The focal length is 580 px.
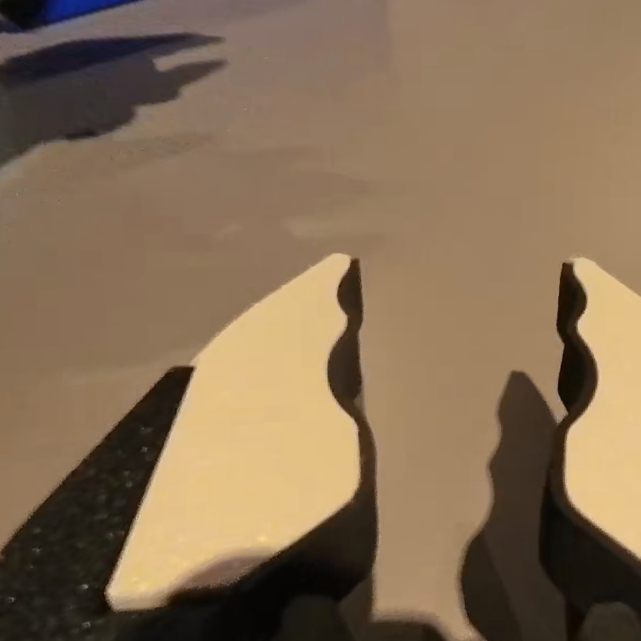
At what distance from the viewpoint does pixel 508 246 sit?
0.739ft

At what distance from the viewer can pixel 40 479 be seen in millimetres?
215

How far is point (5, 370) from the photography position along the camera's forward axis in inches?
9.77

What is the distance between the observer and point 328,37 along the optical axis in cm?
35.8

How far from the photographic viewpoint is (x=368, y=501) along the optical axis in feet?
0.251

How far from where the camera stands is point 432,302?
21.9cm

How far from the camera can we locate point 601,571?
6.4cm
